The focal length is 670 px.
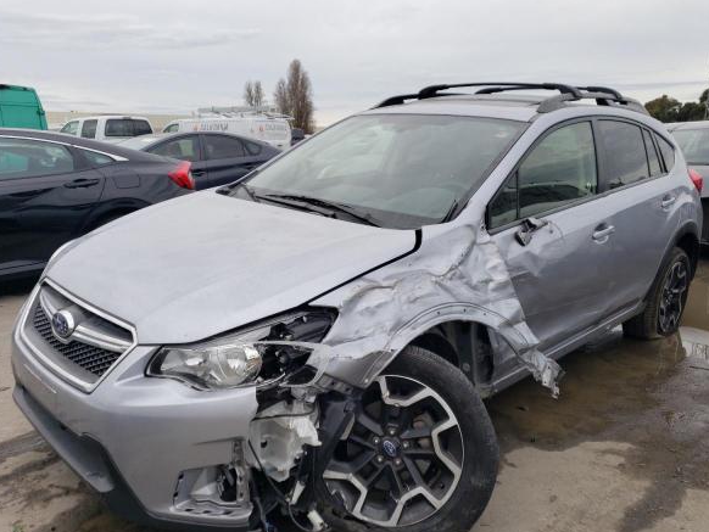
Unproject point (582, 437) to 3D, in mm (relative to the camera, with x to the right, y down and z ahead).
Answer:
(1233, 927, 3577)

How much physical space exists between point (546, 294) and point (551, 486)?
36.4 inches

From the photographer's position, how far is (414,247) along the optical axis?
108 inches

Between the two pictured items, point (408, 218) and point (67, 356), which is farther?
point (408, 218)

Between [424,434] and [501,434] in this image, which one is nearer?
[424,434]

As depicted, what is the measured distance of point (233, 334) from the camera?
89.7 inches

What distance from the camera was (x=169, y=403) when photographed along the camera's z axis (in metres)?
2.18

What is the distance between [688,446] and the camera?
3.52m

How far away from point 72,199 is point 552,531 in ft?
15.9

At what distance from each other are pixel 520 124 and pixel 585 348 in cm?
216

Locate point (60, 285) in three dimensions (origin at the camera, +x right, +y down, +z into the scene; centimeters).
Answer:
(-123, 8, 281)

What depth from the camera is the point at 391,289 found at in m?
2.57

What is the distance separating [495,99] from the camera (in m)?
4.08

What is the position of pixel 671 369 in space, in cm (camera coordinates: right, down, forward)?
(221, 72, 461)

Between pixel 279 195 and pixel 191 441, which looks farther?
pixel 279 195

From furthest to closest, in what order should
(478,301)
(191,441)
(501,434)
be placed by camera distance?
(501,434), (478,301), (191,441)

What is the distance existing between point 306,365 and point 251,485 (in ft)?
1.49

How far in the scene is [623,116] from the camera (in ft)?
14.3

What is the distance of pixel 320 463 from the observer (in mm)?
2378

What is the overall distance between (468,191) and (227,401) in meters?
1.56

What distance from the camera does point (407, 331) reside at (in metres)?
2.50

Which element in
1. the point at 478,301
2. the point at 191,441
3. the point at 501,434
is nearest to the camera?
the point at 191,441

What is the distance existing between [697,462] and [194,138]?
330 inches
